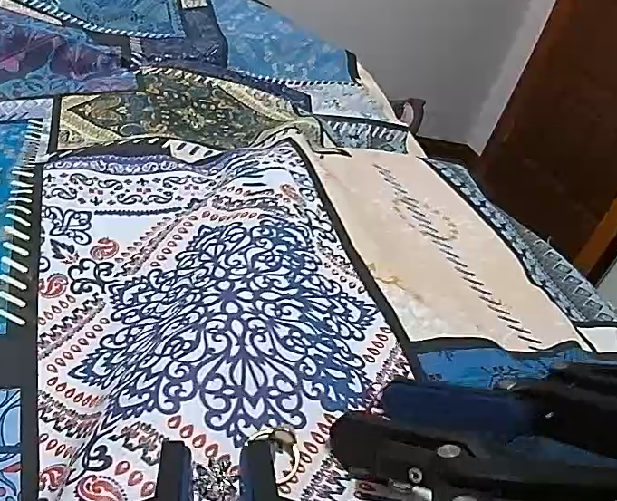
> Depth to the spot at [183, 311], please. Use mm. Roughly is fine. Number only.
221
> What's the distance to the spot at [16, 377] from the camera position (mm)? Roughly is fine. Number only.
202
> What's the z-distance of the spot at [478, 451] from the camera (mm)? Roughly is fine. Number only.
140
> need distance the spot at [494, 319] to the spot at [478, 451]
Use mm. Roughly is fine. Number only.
181
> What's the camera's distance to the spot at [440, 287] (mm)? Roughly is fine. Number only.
306
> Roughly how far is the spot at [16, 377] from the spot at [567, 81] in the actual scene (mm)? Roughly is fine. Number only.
2135
